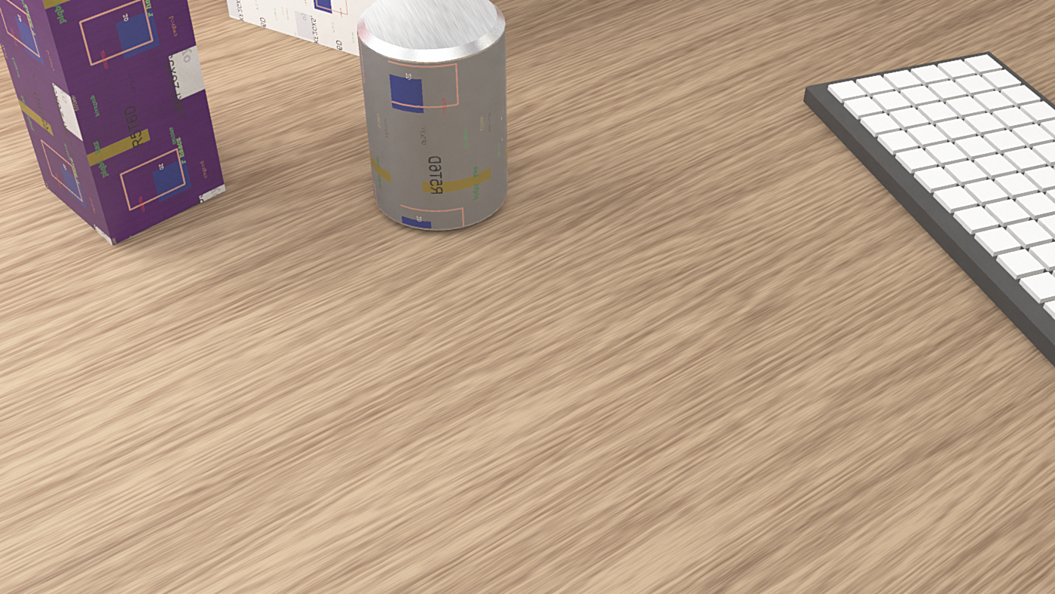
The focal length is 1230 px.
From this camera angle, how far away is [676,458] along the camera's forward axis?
538mm

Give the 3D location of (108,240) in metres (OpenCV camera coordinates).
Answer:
(-0.221, -0.030, 0.650)

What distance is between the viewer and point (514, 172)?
0.701m

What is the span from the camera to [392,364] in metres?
0.583

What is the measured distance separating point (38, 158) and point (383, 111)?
20.6cm

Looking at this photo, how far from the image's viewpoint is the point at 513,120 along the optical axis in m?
0.741

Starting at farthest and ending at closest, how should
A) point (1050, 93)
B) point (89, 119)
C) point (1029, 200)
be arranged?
point (1050, 93) > point (1029, 200) > point (89, 119)

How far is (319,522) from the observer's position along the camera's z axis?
512 millimetres

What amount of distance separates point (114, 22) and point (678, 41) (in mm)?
375

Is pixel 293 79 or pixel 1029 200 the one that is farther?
pixel 293 79

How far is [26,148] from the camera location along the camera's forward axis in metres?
0.720

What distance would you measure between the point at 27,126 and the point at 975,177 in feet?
1.682

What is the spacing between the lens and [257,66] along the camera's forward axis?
2.590ft

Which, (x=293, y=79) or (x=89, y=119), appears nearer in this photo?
(x=89, y=119)

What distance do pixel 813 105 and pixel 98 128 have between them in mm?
409

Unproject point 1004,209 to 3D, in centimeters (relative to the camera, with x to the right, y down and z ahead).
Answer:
(25.0, -4.6, 64.6)

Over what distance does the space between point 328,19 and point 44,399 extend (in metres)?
0.333

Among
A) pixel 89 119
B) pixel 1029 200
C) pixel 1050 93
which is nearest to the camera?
pixel 89 119

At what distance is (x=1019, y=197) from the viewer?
658mm

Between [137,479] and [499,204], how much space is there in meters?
0.242

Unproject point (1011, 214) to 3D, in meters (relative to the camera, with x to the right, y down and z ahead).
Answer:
(0.253, -0.043, 0.643)

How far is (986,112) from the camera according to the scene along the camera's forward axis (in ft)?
2.368
